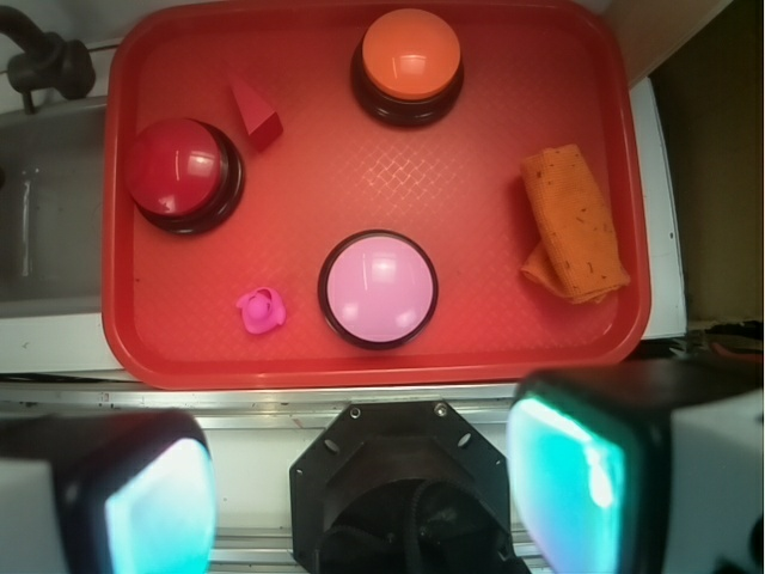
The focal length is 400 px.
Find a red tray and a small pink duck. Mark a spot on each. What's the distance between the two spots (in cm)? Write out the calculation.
Red tray: pixel (359, 365), depth ≈ 29.3 cm
Small pink duck: pixel (263, 310), depth ≈ 29.3 cm
Difference across the image ≈ 8.2 cm
Depth difference = 29.3 − 29.3 = 0.0 cm
Distance = √(difference across the image² + depth difference²) = √(8.2² + 0.0²) = 8.2 cm
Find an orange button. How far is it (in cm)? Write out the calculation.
Position in the image: (412, 57)
Edge pixels: (361, 55), (460, 55)
Size in pixels = 460 − 361 = 99 px
Actual size ≈ 7.3 cm
Depth = focal length × actual size ÷ size in pixels = 400 × 7.3 ÷ 99 = 29.5 cm
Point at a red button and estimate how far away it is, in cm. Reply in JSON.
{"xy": [181, 170], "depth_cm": 27.9}
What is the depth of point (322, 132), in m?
0.314
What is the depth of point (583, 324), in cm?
30.1
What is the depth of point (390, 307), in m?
0.269
